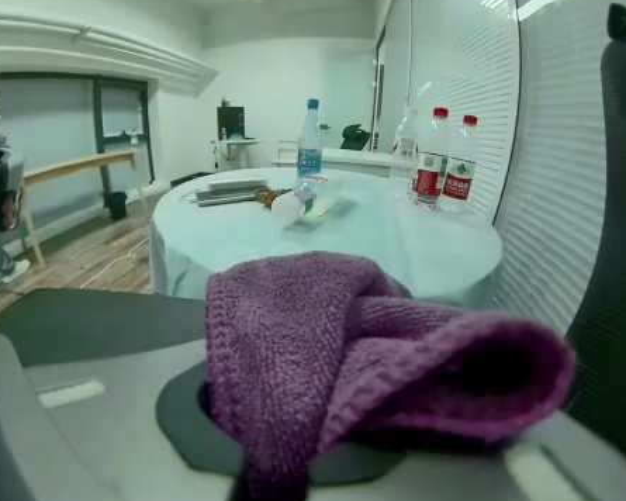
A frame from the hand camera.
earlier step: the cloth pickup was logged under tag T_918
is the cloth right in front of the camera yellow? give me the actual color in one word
purple
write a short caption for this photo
a gripper's view of a round table with drinks in a bright room.
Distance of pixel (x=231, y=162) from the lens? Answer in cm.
About 331 cm
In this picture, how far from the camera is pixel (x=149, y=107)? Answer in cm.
About 242 cm
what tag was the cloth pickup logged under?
it was logged under tag T_918.
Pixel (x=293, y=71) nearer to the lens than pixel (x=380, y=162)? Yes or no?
No
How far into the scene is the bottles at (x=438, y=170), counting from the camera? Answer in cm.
About 42 cm
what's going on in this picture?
a fuzzy cloth sits close to the camera, with a covered round table holding bottles and other items behind it in an office-like room.
